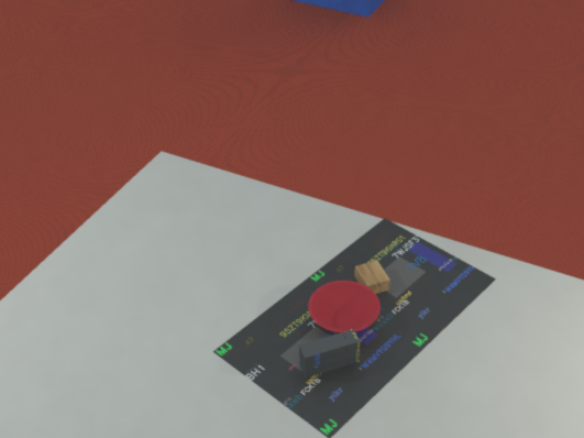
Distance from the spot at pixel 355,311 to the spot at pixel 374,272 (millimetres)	71
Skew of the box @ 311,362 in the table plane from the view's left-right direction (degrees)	20
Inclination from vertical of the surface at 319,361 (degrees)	0
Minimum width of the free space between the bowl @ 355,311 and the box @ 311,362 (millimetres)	5
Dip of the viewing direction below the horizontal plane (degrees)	40
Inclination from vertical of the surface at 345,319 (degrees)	90
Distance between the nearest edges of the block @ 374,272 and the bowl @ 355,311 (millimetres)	12
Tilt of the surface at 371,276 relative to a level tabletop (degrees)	0
